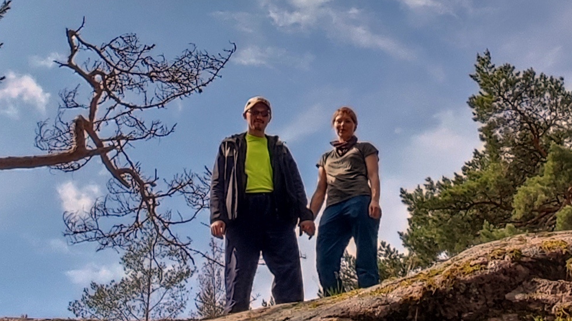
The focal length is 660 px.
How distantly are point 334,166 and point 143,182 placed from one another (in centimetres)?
374

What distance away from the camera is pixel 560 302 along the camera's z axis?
2.82 metres

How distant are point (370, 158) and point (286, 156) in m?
0.73

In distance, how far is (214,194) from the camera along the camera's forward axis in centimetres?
550

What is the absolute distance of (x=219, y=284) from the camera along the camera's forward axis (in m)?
15.0

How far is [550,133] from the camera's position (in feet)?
41.8

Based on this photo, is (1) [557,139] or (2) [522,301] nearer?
(2) [522,301]

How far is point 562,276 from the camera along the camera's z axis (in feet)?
10.2

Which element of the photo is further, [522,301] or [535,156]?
[535,156]

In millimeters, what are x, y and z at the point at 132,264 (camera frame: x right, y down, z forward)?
(-3204, 2192, 13857)

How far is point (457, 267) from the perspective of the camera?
3.17 m

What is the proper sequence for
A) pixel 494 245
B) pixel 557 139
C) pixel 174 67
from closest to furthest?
pixel 494 245 → pixel 174 67 → pixel 557 139

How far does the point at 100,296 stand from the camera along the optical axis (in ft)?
54.4

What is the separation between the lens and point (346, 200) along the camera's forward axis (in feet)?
18.6

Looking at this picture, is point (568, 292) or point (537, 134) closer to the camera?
point (568, 292)

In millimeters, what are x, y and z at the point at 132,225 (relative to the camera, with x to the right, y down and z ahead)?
(-2010, 865, 8739)

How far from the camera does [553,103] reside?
12833 mm

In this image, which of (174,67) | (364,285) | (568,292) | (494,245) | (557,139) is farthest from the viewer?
(557,139)

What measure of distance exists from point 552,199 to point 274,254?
7.15 metres

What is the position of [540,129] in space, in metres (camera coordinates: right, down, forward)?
(5.00, -0.61, 12.87)

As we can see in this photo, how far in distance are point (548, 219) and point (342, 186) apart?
6525 millimetres

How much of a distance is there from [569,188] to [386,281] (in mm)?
8741

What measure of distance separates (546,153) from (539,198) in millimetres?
1713
